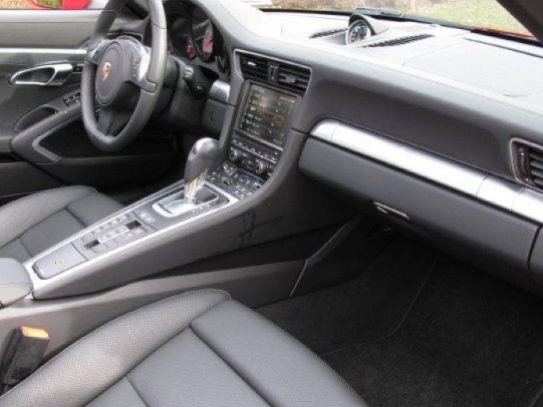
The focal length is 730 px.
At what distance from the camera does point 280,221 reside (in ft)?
6.99

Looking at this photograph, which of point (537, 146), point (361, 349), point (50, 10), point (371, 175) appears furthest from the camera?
point (50, 10)

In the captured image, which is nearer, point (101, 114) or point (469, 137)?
point (469, 137)

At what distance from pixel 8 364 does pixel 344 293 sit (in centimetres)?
108

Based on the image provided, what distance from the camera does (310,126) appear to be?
1998 mm

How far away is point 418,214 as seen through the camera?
171 centimetres

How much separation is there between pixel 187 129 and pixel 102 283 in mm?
877

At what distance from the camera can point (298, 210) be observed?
84.6 inches

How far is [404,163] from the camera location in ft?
5.62

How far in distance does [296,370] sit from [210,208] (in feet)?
2.37

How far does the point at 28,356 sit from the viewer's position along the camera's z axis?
1643mm

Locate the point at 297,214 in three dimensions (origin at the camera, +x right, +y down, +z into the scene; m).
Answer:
(0.08, 0.03, 2.15)

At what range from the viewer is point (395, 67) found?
181 cm

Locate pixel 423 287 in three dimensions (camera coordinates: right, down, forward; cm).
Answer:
(49, 27, 235)

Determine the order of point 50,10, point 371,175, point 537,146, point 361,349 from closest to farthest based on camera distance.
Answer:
point 537,146, point 371,175, point 361,349, point 50,10

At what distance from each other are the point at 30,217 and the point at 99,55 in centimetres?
59

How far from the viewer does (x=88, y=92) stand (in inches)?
94.7

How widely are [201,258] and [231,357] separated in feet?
1.75

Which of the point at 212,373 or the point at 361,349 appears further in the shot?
the point at 361,349

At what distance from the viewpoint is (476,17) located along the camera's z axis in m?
2.03

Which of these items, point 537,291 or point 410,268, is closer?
point 537,291

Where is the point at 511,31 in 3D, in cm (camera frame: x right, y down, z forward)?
(65, -47, 200)

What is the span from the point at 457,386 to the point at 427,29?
1.08 m
